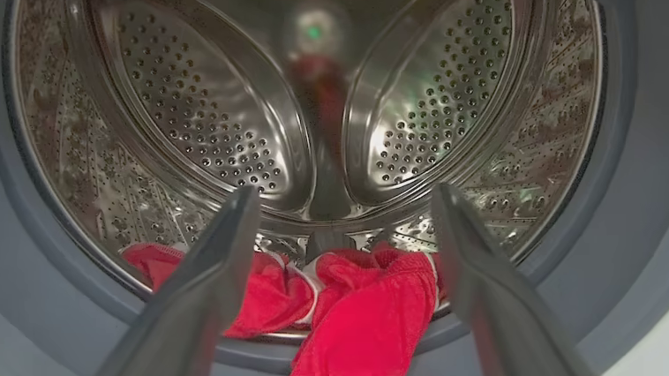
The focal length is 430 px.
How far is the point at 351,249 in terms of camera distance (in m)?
0.282

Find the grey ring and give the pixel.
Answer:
(662, 84)

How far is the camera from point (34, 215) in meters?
0.213

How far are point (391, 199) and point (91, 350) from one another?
0.175m

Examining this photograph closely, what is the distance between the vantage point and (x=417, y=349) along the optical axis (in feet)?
0.851

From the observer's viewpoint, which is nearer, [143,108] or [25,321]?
[25,321]

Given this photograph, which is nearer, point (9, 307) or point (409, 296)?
point (9, 307)

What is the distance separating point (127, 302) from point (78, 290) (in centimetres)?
2.9

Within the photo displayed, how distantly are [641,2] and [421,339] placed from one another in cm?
20.3

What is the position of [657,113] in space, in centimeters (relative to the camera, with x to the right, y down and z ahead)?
(12.5, -2.8, 16.0)

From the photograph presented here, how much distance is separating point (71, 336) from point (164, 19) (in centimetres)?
17.7

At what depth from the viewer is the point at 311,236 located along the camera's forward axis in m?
0.283

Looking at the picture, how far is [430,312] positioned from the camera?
0.874ft

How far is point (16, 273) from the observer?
0.194 meters

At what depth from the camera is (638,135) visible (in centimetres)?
17.3

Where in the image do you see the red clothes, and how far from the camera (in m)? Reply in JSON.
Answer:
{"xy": [365, 331], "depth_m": 0.252}

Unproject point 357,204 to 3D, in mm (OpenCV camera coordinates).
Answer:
(16, 11, 284)

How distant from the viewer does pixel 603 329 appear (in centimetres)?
19.2
